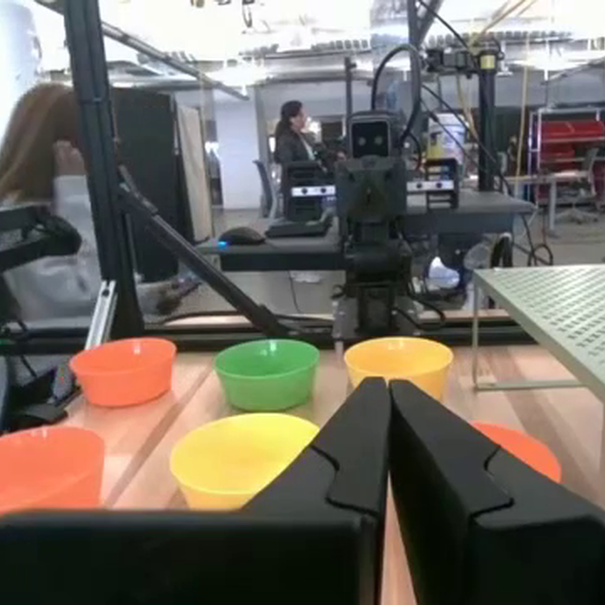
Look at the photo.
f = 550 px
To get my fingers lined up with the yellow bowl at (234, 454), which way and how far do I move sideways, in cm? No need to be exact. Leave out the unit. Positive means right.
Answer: -10
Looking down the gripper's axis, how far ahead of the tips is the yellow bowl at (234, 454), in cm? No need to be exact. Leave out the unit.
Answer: 28
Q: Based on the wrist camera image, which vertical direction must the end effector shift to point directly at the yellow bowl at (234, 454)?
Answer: down
